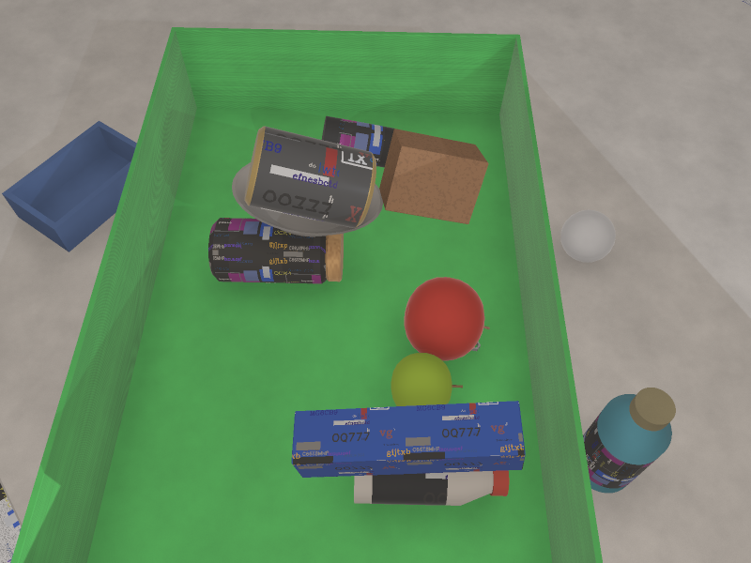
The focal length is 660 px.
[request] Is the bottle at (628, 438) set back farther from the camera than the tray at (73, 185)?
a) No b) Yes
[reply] a)
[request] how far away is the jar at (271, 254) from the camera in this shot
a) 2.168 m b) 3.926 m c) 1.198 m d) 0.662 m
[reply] d)
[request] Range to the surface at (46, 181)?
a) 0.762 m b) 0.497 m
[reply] a)
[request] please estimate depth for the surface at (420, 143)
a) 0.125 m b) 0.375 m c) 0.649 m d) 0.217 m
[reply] c)
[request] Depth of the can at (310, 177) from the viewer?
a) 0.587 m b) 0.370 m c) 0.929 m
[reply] a)
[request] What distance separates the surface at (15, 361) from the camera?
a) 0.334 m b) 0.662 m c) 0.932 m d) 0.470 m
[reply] b)
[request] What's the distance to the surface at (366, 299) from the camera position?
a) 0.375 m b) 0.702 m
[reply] b)
